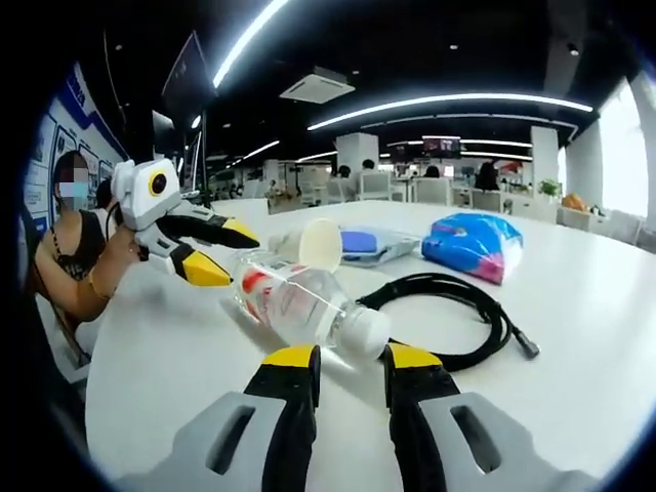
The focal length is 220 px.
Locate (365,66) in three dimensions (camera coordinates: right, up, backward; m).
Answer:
(0.271, 2.740, -2.397)

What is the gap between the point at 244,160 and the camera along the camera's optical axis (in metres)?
4.707

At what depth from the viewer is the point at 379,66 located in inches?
93.66

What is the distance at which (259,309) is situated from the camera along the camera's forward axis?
15.5 cm

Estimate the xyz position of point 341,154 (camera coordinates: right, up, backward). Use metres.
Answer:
(-0.127, 2.245, -4.816)

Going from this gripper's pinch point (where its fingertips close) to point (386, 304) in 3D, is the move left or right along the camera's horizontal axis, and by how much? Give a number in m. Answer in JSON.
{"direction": "right", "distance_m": 0.028}

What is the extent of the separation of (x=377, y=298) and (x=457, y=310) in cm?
8.2

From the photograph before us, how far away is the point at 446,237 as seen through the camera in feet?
0.954

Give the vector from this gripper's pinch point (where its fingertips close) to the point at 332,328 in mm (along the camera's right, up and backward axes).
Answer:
(-20, 7, 0)

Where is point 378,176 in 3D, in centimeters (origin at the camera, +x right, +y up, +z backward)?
(45.8, 105.4, -303.3)

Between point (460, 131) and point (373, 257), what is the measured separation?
17.057 feet

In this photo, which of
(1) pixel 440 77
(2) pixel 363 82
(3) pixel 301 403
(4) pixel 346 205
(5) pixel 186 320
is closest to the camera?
(3) pixel 301 403

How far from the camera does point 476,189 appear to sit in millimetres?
2171

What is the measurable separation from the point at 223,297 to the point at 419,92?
172.36 inches

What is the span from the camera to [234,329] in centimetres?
17.0

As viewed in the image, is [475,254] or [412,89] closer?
[475,254]

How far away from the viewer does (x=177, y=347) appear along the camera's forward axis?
0.436 ft

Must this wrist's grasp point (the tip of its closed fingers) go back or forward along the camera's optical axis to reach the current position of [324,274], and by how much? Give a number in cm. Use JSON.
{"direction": "forward", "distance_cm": 2.6}

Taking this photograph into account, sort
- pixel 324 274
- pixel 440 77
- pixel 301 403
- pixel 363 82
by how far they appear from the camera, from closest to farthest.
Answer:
pixel 301 403 < pixel 324 274 < pixel 440 77 < pixel 363 82

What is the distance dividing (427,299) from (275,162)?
5350 mm

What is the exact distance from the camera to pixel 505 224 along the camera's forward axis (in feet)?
0.805

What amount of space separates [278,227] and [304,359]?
1.883 ft

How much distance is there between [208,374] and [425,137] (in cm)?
352.0

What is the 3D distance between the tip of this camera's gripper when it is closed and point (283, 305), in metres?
0.060

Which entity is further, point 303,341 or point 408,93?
point 408,93

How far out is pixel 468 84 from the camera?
242.8 cm

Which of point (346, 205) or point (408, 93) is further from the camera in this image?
point (408, 93)
